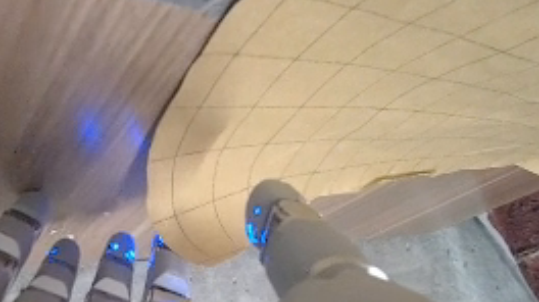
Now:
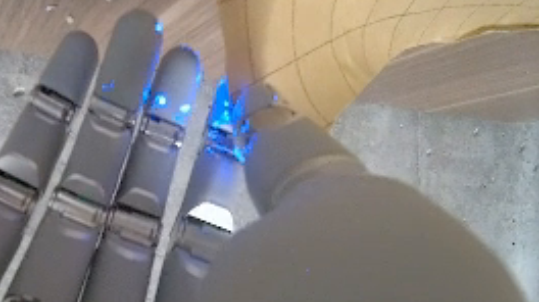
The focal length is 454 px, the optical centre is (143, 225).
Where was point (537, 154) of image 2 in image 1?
[461, 252]
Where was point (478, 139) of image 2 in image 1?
[413, 252]
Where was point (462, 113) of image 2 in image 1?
[393, 234]
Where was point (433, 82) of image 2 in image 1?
[369, 216]
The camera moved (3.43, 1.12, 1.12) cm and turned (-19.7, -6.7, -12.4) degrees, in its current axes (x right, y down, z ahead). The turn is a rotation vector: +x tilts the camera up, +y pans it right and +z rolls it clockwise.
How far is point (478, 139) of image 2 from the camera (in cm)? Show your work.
Same point in image 1: (413, 252)
Lens distortion: small, but non-square pixels can throw off triangulation
Estimated depth ≈ 50.1 cm
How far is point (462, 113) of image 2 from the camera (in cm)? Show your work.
Same point in image 1: (393, 234)
Lens distortion: small, but non-square pixels can throw off triangulation
Estimated depth ≈ 45.9 cm
